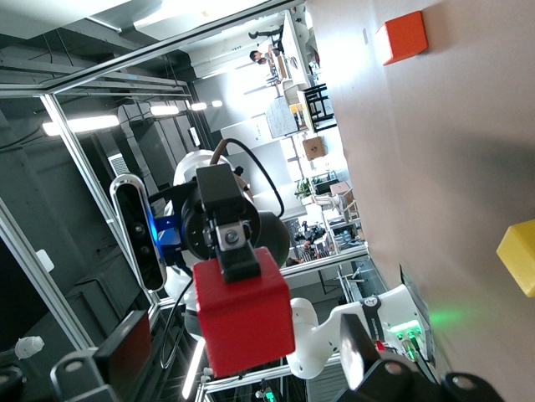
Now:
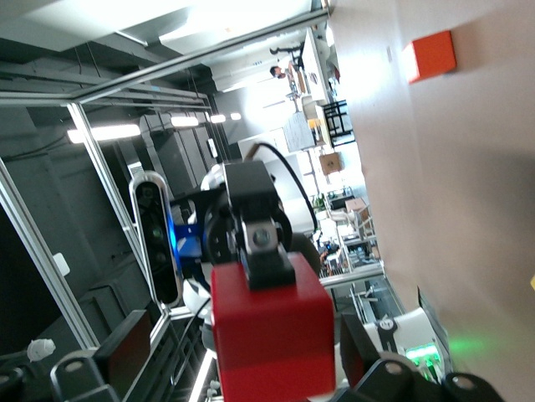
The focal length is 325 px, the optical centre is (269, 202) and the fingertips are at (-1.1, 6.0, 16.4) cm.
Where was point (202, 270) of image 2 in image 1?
[183, 257]
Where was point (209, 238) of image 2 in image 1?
[187, 229]
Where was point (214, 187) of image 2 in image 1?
[189, 181]
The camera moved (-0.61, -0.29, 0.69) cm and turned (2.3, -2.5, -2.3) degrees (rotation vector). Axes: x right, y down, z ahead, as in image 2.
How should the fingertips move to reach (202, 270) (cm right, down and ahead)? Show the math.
Match in image 1: (183, 257)
Lens distortion: small
Without the rotation = (183, 257) rotated by (-2.3, 2.5, 2.3) degrees = (195, 267)
Shift in x = 195 - 202 = -7 px, too small to triangulate
Estimated depth ~ 29.1 cm
Right of the camera = (x - centre x) * depth / focal length = (202 - 269) * 29.1 / 325 = -6.0 cm
Down from the camera = (y - centre y) * depth / focal length = (270 - 202) * 29.1 / 325 = 6.1 cm
From the fingertips = (right, down, depth) - fingertips = (-6.0, 6.1, 29.1) - (-1.1, 6.0, 16.4) = (-4.9, 0.1, 12.7) cm
Between the fingers? no
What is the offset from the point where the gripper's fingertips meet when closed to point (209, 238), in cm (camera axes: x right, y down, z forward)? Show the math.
Match in image 1: (187, 229)
Lens distortion: small
Without the rotation = (187, 229) rotated by (-2.3, 2.5, 2.3) degrees = (200, 239)
Shift in x = 200 - 209 = -9 px, too small to triangulate
Estimated depth ~ 26.4 cm
Right of the camera = (x - centre x) * depth / focal length = (209 - 269) * 26.4 / 325 = -4.9 cm
Down from the camera = (y - centre y) * depth / focal length = (238 - 202) * 26.4 / 325 = 2.9 cm
From the fingertips = (right, down, depth) - fingertips = (-4.9, 2.9, 26.4) - (-1.1, 6.0, 16.4) = (-3.8, -3.1, 10.0) cm
Between the fingers? no
